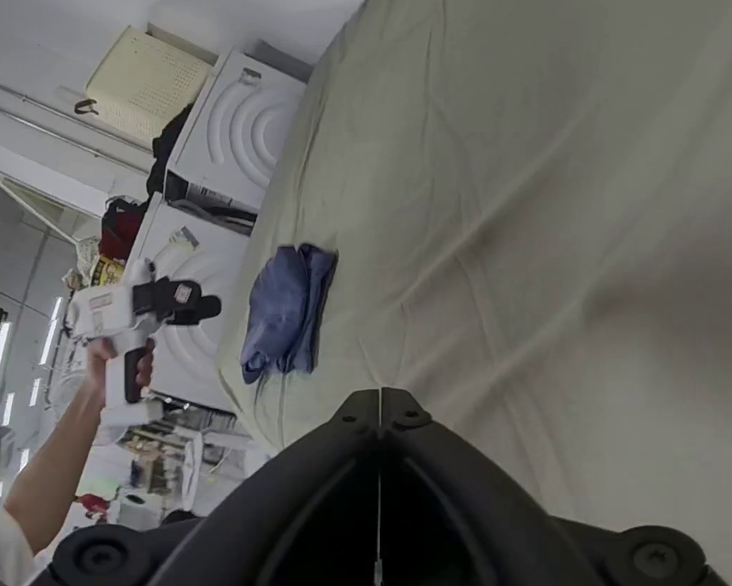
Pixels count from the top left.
> From the camera, how far is the shirt @ (286, 313)? Round it.
Looking through the camera, the shirt @ (286, 313) is about 51 cm away.
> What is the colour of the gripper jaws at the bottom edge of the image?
Black or very dark grey.
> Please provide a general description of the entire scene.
The camera looks across a large surface covered with wrinkled, greenish-beige fabric, on which a folded blue textile item rests. On the left, a person's arm holds a white and black handheld device in front of white panels with curved markings. A cluttered indoor area containing a pale basket and various other items is visible in the background.
> Could you estimate how far point (109, 170) is from the camera? Round it.
The distance from the camera to point (109, 170) comes out to 180 cm.
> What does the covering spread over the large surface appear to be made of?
It appears to be made of a soft woven fabric.
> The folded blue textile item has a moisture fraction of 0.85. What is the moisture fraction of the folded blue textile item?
0.85
